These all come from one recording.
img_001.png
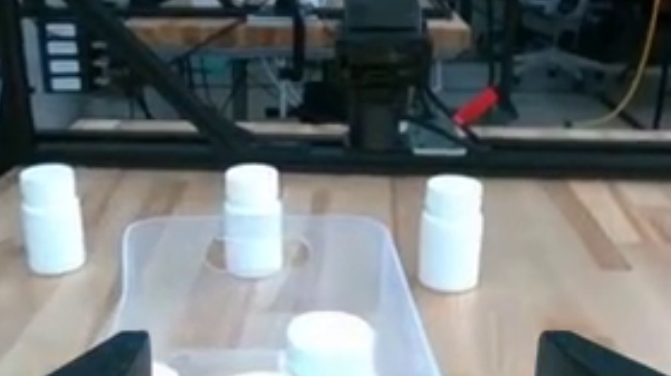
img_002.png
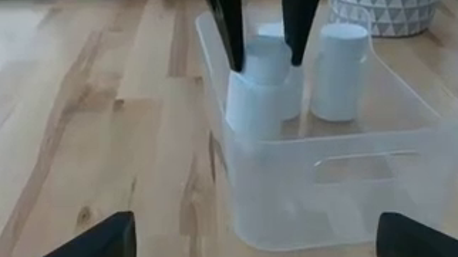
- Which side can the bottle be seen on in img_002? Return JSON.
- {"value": "right"}
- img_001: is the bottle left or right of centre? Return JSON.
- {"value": "right"}
